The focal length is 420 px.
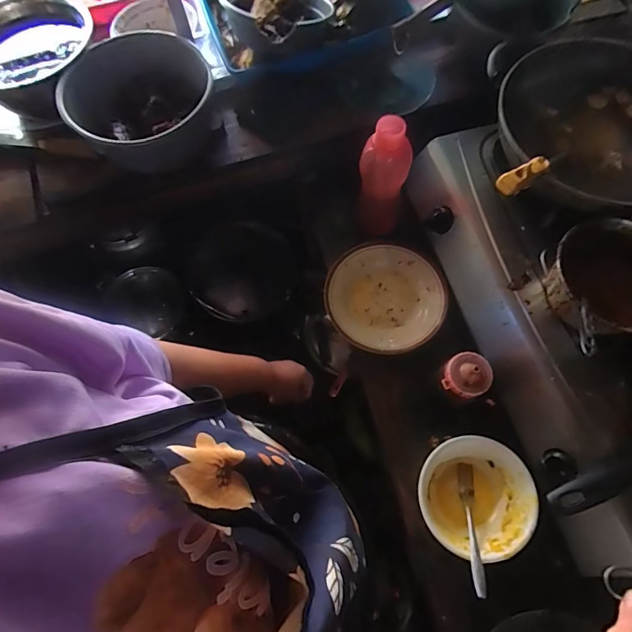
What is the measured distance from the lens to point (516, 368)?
65.2 cm

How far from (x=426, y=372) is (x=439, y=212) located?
23.98 inches

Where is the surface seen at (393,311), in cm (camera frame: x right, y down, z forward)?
(13.8, -0.7, 74.3)

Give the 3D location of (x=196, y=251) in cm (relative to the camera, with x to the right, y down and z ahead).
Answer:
(-40.7, -22.0, 142.7)

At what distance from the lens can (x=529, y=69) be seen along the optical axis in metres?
0.62

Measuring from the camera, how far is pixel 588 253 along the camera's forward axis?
1.979 ft

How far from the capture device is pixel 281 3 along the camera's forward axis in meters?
0.75

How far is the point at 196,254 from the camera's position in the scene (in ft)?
4.73

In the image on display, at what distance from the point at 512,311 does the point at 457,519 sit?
1.054 feet

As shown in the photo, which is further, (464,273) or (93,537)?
(464,273)

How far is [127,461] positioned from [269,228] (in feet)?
3.62

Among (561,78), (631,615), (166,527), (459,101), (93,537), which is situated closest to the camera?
(93,537)

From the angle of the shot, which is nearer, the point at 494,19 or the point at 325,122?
the point at 494,19

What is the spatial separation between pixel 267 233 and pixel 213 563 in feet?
3.70

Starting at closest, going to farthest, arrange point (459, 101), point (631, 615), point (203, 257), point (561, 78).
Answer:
point (631, 615) < point (561, 78) < point (459, 101) < point (203, 257)

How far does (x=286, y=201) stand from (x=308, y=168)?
132 mm

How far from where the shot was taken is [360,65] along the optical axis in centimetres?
81.4

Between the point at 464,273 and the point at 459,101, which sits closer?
the point at 464,273

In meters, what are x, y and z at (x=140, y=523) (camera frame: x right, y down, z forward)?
(-0.088, 0.104, 0.209)

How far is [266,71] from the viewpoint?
789mm

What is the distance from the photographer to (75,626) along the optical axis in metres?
0.18

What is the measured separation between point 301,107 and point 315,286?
564mm

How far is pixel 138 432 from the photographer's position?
23.6 cm
